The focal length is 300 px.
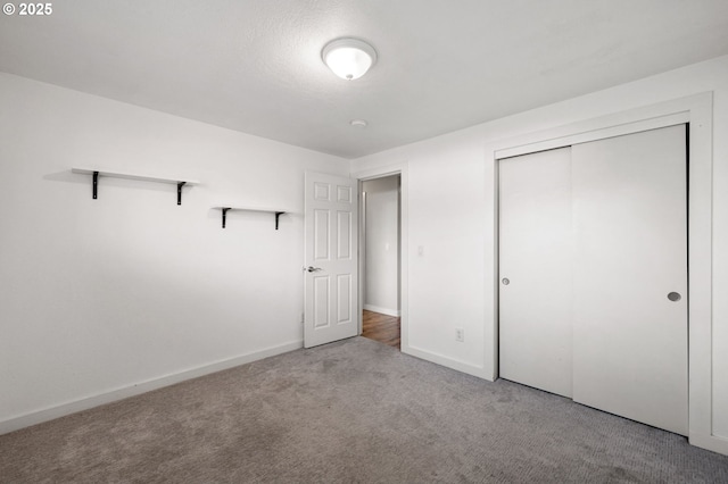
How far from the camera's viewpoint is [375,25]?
160 cm

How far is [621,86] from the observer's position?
2.21m

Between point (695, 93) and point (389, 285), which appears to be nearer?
point (695, 93)

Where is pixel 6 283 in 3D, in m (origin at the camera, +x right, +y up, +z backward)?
(-2.49, -0.29, -2.09)

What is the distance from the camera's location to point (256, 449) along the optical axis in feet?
6.21

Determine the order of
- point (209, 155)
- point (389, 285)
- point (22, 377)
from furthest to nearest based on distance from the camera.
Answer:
point (389, 285) → point (209, 155) → point (22, 377)

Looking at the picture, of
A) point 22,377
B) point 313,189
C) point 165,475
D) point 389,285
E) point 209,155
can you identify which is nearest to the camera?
point 165,475

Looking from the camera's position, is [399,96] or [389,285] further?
[389,285]

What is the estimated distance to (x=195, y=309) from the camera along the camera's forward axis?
2.92 m

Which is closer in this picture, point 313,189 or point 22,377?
point 22,377

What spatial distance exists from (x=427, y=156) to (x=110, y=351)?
3479 mm

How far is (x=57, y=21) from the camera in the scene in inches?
62.8

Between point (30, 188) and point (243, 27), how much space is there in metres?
2.00

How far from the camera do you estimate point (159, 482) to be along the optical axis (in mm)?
1623

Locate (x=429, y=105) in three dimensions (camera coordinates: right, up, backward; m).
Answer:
(0.55, 1.16, -2.55)

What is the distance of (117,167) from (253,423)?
2.32 m

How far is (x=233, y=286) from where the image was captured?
3.18m

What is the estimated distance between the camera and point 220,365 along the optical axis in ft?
10.0

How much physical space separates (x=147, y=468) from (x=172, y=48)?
248cm

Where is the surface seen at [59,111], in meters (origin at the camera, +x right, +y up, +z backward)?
(-2.31, 0.99, -2.28)

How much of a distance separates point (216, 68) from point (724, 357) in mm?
3736

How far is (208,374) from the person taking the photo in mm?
2967

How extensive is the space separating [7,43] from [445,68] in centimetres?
266
